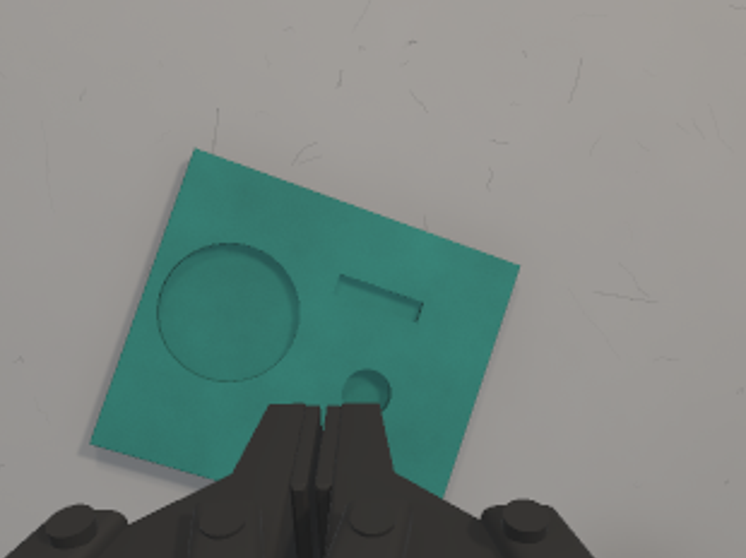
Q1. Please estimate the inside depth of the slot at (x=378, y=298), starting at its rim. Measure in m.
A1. 0.004

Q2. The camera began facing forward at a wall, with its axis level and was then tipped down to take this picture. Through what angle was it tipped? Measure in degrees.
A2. 83

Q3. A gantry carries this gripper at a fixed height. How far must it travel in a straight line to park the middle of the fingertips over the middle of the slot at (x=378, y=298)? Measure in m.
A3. 0.034

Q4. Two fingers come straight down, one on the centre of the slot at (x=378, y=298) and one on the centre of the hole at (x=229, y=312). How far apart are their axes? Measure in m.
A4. 0.059

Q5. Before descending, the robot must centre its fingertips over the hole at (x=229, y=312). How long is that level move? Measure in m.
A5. 0.031

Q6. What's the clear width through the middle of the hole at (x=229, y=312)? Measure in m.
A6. 0.055

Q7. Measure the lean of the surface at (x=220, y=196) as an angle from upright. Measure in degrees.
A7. 90

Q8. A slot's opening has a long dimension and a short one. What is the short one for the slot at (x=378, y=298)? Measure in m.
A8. 0.009

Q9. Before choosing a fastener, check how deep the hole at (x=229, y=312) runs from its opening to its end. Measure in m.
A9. 0.004

